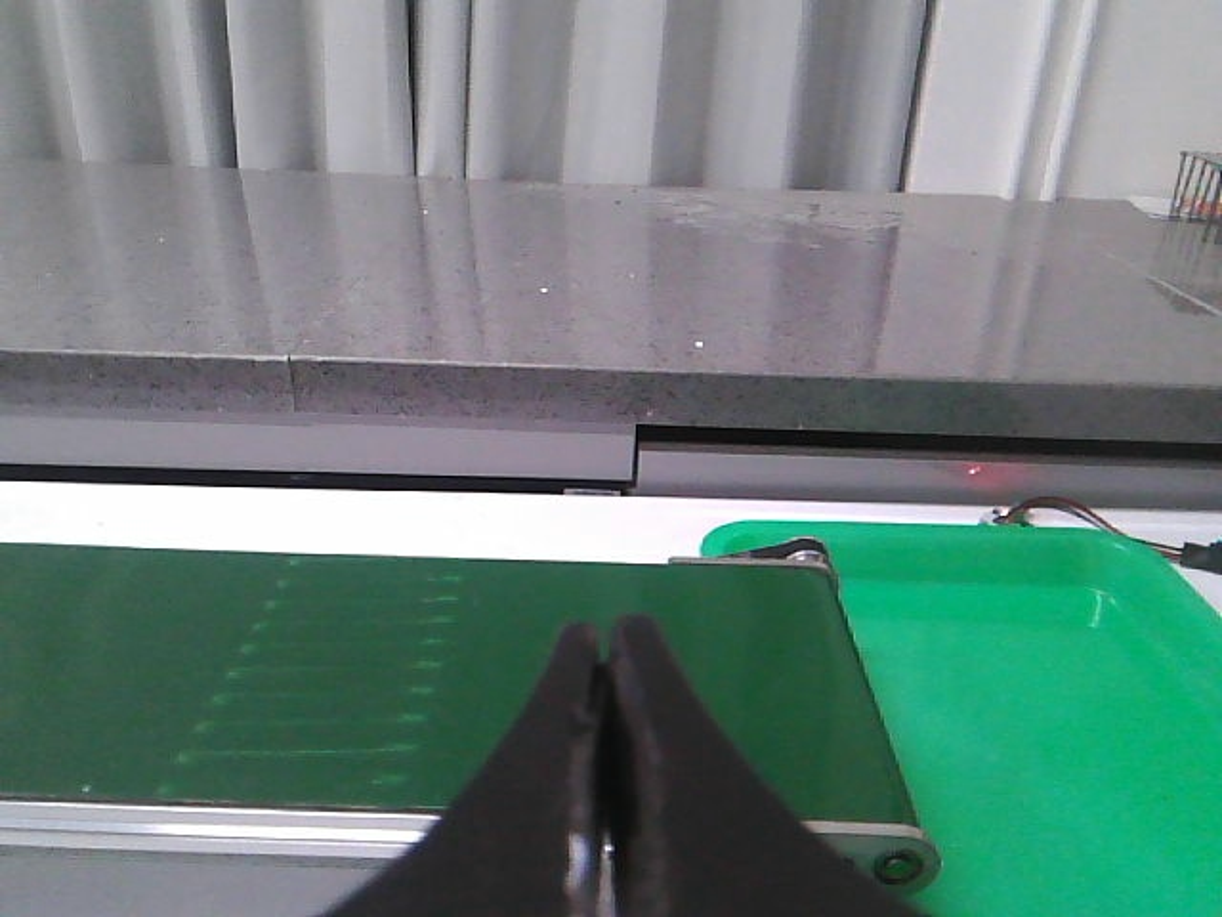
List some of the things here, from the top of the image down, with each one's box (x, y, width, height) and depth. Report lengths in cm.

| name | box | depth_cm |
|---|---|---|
| green tray | [703, 522, 519, 395] | 46.3 |
| black cable connector | [1180, 541, 42, 34] | 57.2 |
| dark green board | [0, 544, 913, 279] | 36.2 |

